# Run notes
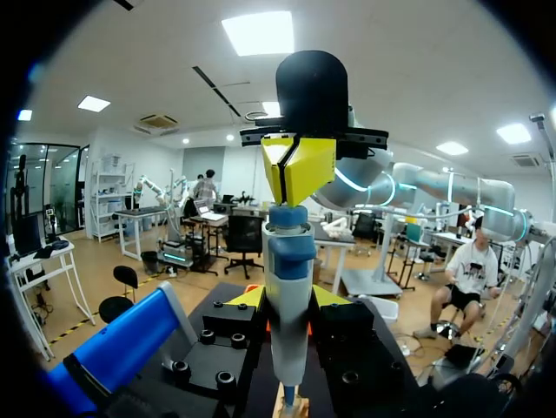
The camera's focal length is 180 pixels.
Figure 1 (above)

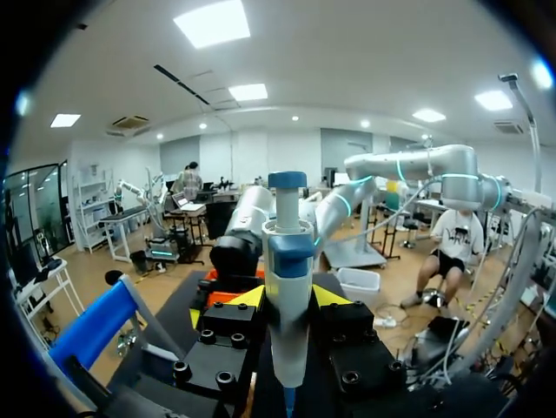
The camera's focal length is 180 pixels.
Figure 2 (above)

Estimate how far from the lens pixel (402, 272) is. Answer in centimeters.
Estimated at 205cm.
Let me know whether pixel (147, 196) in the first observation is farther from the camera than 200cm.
yes
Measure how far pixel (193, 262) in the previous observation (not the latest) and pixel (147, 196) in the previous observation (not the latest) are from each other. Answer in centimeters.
Somewhere around 341cm.
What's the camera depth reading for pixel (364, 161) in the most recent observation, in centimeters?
Somewhere near 60cm.
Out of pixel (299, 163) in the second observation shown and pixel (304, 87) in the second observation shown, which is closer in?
Should be pixel (304, 87) in the second observation shown.
